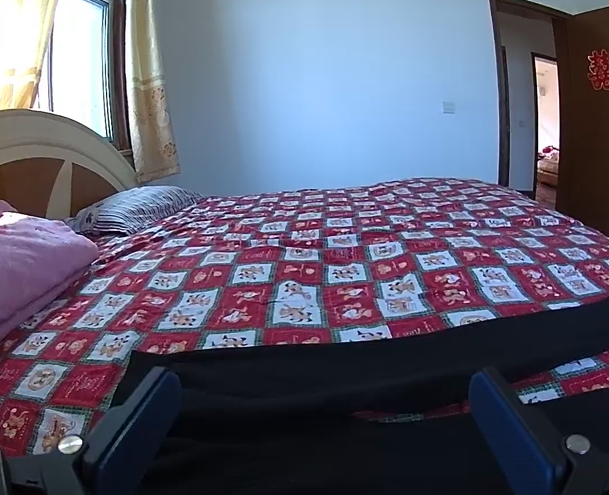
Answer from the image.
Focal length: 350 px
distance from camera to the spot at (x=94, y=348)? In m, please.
0.46 metres
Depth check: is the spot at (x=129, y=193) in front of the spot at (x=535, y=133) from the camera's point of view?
yes
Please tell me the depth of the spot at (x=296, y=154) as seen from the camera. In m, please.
2.43 metres
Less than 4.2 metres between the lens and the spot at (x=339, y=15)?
yes
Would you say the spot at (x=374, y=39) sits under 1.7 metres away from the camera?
no
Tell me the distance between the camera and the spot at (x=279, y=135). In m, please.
2.39 metres
